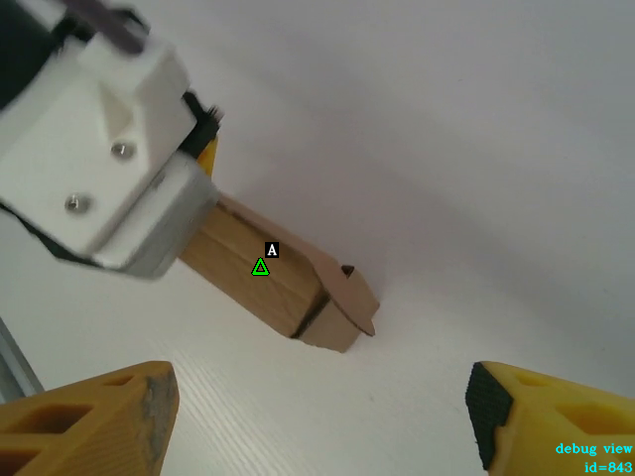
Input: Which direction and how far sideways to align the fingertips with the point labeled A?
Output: Left by 2.6 cm.
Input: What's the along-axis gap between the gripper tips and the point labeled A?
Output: ~7.5 cm.
